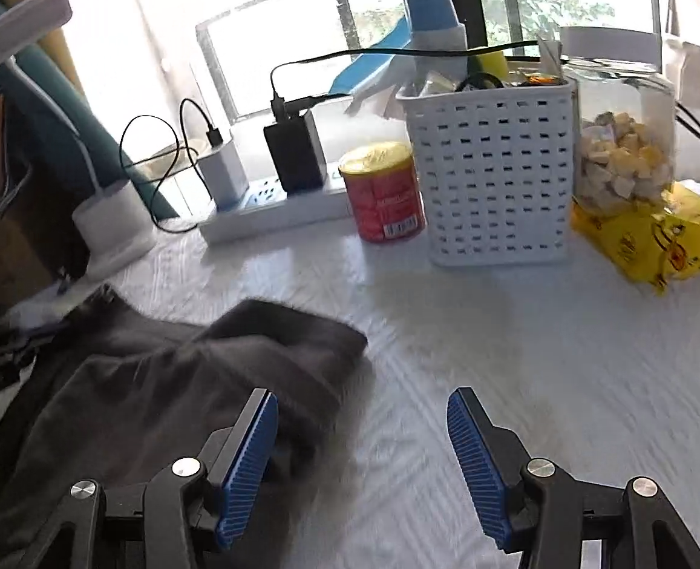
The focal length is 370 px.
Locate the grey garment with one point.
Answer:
(136, 404)

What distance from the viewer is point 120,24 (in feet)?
4.10

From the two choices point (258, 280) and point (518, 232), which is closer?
point (518, 232)

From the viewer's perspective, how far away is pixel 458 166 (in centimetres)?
18.9

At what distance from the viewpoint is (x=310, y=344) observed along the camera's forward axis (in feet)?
0.62

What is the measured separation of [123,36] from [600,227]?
2.06 metres

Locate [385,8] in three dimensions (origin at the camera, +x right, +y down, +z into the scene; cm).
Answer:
(15.7, -129.6, 140.3)

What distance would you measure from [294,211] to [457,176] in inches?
6.70

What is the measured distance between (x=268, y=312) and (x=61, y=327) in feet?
0.59

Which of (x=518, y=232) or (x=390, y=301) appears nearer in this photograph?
(x=518, y=232)

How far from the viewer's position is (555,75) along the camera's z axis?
6.04 inches

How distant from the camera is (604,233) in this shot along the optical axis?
194 mm

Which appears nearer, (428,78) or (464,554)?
(464,554)

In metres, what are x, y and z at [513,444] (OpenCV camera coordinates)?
(0.040, 0.039, 0.080)

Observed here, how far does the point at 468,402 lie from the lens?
0.10 metres

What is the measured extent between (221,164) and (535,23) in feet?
5.68

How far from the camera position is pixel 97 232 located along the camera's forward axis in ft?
1.24

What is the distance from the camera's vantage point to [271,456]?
0.438 ft
